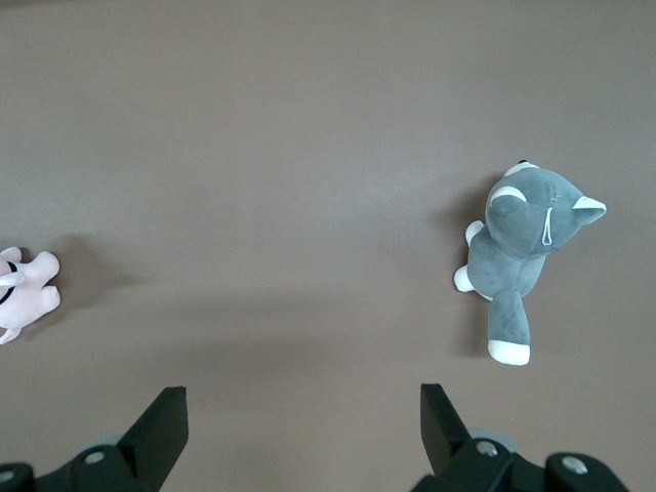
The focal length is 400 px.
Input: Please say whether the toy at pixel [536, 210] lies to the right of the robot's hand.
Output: yes
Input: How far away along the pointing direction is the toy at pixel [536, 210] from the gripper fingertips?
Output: 31.9 centimeters
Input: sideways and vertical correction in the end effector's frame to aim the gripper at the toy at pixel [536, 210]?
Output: 26.2 centimeters right, 6.8 centimeters up
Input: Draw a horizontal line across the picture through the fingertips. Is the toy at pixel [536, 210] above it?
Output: yes
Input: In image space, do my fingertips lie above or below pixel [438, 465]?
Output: above
